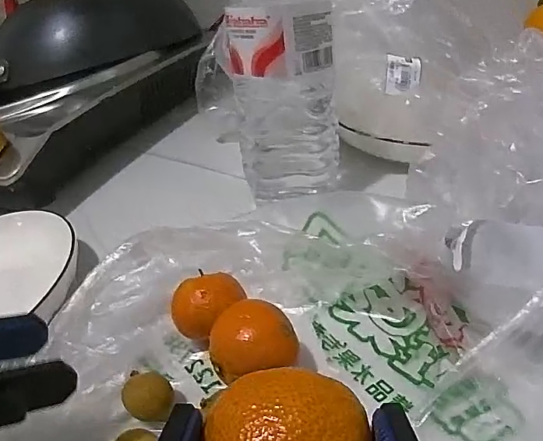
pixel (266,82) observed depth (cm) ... 29.4
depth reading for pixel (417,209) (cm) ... 23.7
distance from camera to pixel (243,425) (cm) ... 10.3
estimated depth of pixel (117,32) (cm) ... 50.3
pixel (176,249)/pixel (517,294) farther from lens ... pixel (176,249)
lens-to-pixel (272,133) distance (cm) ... 31.5
